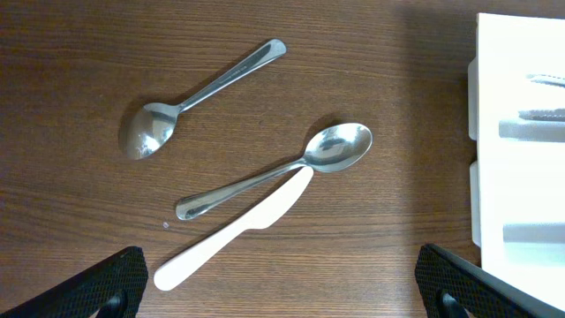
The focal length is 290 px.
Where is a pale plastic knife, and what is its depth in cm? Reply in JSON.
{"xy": [259, 217], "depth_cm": 27.0}
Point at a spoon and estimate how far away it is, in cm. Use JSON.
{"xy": [338, 146], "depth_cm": 27.8}
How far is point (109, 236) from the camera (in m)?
0.265
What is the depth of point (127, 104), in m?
0.278
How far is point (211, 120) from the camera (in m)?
0.280
